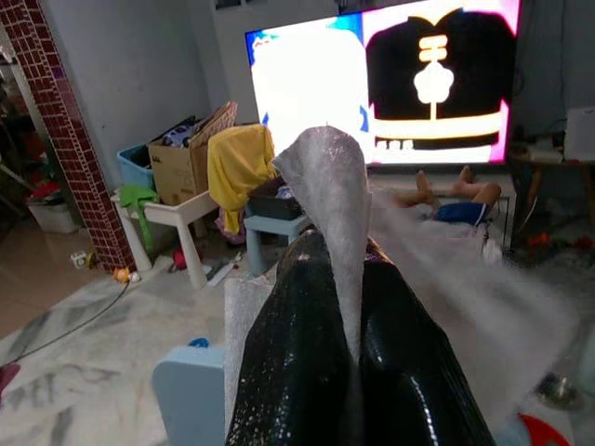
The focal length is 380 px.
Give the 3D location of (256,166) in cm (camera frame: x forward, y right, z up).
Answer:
(159.3, -15.6, 20.5)

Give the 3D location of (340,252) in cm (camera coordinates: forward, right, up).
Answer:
(6.6, 0.8, -0.6)

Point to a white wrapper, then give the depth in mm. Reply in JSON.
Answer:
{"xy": [330, 186], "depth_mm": 75}

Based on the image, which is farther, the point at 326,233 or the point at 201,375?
the point at 201,375

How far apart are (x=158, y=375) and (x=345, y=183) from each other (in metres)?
0.423

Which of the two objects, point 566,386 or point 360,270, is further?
point 566,386

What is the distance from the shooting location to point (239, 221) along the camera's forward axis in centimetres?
154.8

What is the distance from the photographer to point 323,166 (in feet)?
0.260

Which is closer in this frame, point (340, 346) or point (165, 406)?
point (340, 346)

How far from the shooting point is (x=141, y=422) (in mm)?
1054

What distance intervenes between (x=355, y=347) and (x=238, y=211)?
148.9cm

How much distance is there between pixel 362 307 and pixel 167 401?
439 millimetres

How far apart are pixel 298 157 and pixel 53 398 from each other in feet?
4.771

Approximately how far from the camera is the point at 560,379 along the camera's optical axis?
0.969 meters

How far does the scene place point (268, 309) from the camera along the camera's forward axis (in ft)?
0.210

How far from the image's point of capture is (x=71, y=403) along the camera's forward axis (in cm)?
115.4

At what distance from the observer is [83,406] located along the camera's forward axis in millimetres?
1135

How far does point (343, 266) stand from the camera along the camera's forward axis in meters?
0.065
